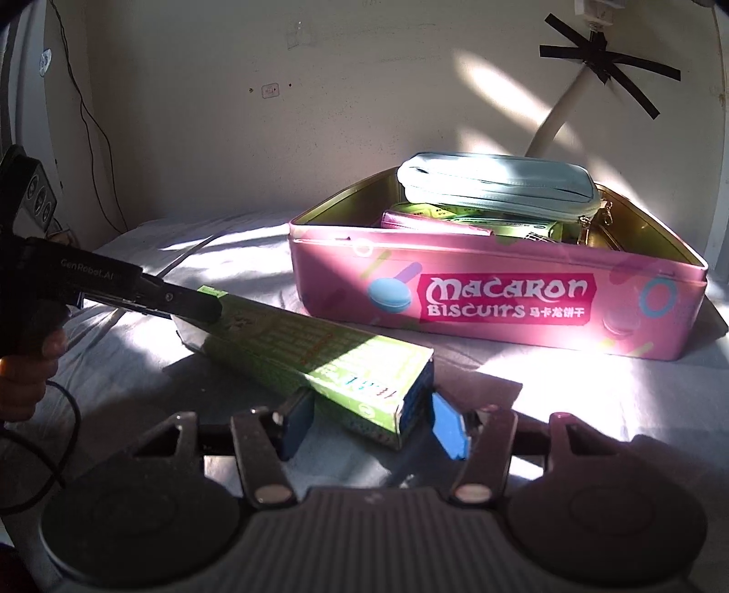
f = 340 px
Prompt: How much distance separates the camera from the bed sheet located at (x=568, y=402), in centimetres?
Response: approximately 16.1 cm

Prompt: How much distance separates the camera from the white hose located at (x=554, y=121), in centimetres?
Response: approximately 36.5 cm

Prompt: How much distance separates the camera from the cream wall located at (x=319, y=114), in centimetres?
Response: approximately 45.7 cm

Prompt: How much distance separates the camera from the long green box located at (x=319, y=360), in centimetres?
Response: approximately 14.2 cm

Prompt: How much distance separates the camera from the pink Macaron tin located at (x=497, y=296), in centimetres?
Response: approximately 19.2 cm

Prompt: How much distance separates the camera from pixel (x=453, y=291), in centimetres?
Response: approximately 20.0 cm

